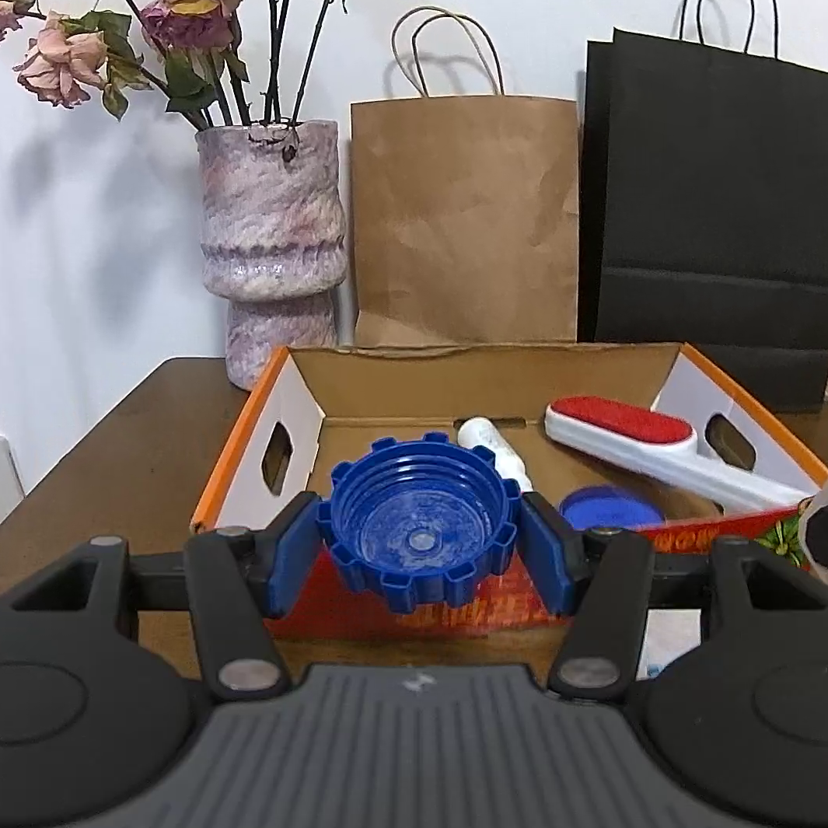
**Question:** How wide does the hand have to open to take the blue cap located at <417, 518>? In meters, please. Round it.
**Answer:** Somewhere near 0.05 meters.

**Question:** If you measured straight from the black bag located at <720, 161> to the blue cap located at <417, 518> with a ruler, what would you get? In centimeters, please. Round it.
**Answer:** My estimate is 42 centimeters.

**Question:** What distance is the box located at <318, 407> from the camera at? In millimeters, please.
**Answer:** Close to 455 millimeters.

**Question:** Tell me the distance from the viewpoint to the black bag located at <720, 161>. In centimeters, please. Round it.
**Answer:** Looks like 42 centimeters.

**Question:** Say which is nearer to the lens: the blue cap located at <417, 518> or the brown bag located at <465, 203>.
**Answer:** The blue cap, by the look of it.

